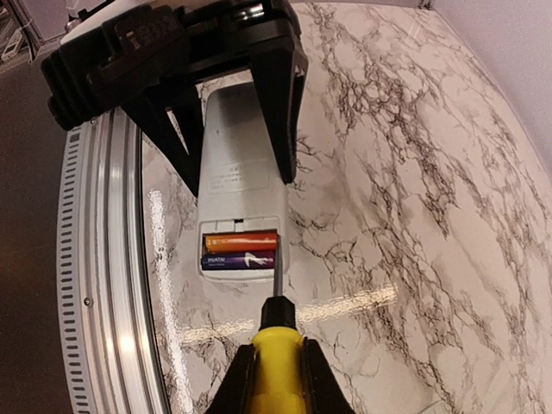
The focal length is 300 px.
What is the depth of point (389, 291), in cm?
32.5
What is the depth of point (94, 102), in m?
0.069
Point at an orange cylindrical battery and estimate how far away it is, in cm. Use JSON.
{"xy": [236, 241], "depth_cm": 16.5}
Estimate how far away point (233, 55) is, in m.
0.132
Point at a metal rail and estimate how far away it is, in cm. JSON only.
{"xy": [114, 373], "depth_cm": 27.7}
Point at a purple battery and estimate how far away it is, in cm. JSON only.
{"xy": [246, 260], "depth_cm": 16.2}
